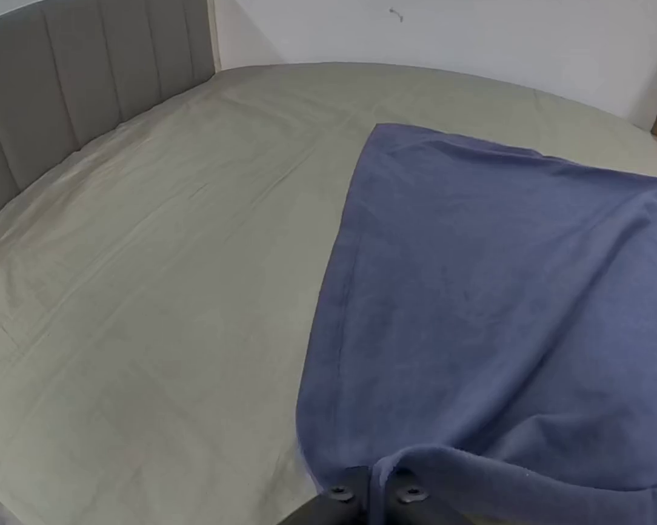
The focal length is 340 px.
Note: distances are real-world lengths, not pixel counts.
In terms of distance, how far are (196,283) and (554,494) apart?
25.7 centimetres

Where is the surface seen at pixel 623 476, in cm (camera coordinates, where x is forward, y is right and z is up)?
(10.7, 15.2, -10.6)

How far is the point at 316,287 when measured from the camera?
23.1 centimetres

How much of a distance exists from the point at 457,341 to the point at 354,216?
14.5cm

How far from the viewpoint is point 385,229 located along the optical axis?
0.275 metres

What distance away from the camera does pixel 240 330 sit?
8.15 inches

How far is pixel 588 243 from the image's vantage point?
0.791ft

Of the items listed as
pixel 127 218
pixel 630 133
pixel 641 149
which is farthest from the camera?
pixel 630 133

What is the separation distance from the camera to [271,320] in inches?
8.36

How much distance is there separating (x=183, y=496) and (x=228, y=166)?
345 mm

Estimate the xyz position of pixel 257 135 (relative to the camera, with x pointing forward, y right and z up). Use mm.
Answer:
(463, -102, 179)

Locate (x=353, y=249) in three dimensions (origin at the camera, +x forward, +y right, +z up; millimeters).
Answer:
(258, 19, 10)

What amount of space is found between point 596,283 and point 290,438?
24.4 cm

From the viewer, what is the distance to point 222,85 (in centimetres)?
81.6

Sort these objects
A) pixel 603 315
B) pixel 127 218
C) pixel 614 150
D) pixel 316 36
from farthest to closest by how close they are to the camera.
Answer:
pixel 316 36 → pixel 614 150 → pixel 127 218 → pixel 603 315

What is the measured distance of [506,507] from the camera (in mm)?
108

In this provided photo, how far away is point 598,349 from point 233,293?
24.8 centimetres

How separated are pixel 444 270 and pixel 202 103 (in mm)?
658

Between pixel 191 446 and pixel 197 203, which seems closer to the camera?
pixel 191 446

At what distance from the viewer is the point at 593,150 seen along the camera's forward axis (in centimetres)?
47.1

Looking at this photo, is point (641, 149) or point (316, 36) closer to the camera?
point (641, 149)

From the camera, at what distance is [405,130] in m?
0.435

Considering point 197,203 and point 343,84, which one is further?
point 343,84
